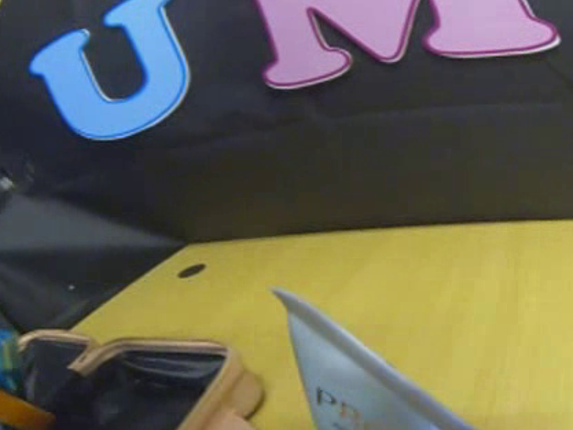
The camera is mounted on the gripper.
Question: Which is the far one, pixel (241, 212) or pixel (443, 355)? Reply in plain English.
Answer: Pixel (241, 212) is further.

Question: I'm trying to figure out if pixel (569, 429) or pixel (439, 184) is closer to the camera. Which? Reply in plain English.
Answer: That's pixel (569, 429).

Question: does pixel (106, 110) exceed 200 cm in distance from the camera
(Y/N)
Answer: N.

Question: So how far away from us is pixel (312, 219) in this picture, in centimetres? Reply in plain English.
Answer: 69.0 cm or so.

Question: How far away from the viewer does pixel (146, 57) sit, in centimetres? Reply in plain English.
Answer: Maybe 58.5 cm.

